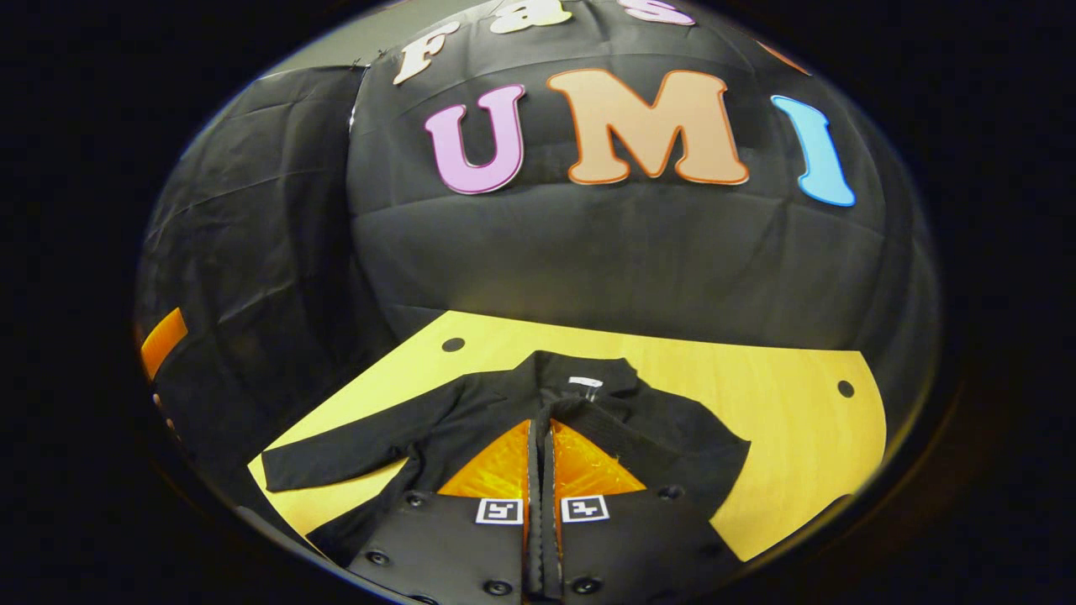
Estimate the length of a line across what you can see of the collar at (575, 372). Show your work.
Actual size ~ 21.2 cm
Edges: (504, 374), (635, 371)
Size in the image = sqrt((635 - 504)**2 + (374 - 371)**2) = 131 px
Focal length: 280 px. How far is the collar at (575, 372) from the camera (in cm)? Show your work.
Distance from the camera = focal length * actual size / size in the image = 280 * 21.2 / 131 = 45.3 cm
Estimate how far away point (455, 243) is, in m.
0.653
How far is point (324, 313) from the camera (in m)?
0.765
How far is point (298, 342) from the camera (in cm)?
68.4
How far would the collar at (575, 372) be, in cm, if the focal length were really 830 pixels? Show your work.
Distance from the camera = focal length * actual size / size in the image = 830 * 21.2 / 131 = 134.3 cm
